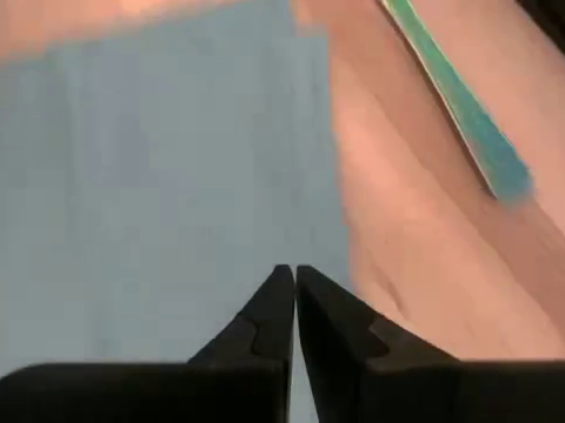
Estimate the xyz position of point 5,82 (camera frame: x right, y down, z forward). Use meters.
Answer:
(-0.142, -0.066, 0.185)

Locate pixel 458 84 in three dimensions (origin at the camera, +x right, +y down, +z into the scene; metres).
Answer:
(0.084, -0.062, 0.190)

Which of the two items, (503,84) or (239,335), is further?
(503,84)

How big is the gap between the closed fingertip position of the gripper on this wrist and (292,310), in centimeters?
3.3

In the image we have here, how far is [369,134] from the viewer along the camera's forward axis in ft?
0.619

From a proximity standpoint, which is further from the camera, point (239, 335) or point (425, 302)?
point (425, 302)

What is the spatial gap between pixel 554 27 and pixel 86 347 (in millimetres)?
275

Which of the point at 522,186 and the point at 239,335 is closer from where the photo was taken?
the point at 239,335

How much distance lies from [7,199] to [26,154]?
0.082 feet

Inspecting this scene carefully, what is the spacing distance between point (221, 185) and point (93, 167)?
0.216ft

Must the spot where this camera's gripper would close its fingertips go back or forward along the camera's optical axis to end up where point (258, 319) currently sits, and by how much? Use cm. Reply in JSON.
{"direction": "back", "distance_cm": 3.8}

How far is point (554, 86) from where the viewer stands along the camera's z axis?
191mm

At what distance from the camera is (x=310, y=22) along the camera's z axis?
189mm

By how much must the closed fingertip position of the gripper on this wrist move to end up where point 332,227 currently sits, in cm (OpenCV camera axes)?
(2.1, -1.2, 7.8)

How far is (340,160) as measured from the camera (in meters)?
0.188

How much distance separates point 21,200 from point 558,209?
0.868ft

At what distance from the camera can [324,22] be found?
18.9 centimetres

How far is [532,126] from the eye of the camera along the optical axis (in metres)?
0.190

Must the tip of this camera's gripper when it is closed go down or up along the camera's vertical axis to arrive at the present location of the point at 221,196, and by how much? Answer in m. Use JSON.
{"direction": "up", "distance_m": 0.027}

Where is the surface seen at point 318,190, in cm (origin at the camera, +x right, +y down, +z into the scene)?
(1.7, -1.0, 18.8)

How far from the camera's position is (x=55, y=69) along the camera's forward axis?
0.186m

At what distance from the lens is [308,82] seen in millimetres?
188

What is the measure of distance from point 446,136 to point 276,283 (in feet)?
0.452

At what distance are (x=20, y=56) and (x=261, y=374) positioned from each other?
22.2 cm

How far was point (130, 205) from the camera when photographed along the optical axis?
0.185 metres
